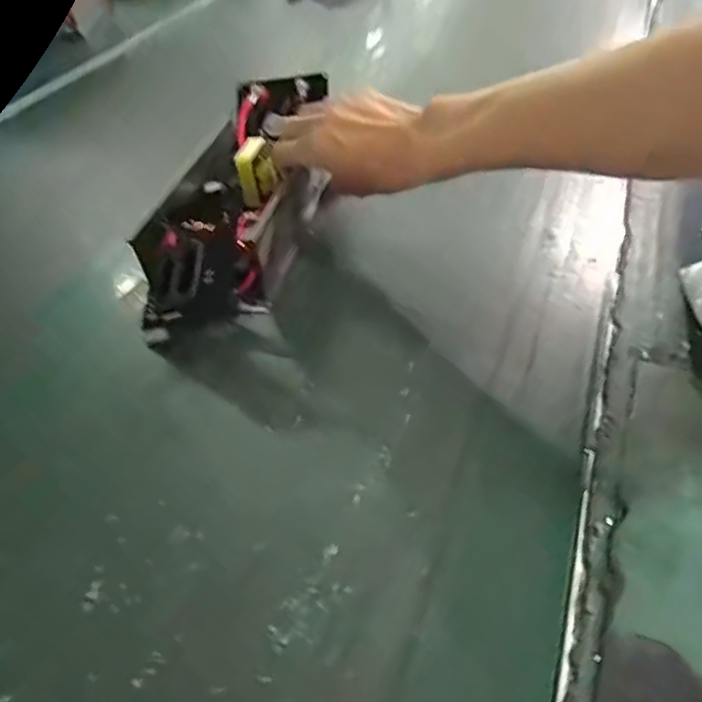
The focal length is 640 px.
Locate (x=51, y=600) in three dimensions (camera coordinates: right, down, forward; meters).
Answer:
(-0.148, 0.123, 0.317)

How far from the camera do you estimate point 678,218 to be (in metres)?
0.47

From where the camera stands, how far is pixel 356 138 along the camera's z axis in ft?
1.47

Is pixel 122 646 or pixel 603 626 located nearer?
pixel 603 626

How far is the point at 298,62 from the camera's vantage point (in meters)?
1.19

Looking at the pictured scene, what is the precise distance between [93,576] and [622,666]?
0.813 ft

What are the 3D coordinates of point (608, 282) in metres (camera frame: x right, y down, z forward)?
(0.176, -0.047, 0.439)

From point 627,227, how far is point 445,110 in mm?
172

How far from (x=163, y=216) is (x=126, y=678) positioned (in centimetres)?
31.9

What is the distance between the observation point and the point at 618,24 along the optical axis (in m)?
1.07

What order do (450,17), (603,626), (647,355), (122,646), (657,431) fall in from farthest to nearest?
(450,17) → (647,355) → (657,431) → (122,646) → (603,626)

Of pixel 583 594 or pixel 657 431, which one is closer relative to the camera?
pixel 583 594

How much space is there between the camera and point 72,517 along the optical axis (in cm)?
35.6

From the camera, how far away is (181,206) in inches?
19.61

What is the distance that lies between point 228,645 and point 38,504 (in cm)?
15.1

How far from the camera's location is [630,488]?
1.017 feet

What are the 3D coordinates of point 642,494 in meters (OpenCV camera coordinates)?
(0.139, 0.068, 0.306)

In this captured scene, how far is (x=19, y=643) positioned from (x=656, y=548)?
297mm

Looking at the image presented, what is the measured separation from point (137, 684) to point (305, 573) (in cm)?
8.6

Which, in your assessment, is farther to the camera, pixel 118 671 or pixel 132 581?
pixel 132 581

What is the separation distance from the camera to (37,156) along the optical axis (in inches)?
34.47

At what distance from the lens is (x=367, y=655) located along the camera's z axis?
0.27 meters

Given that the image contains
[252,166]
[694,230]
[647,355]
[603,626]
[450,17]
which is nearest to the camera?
[603,626]
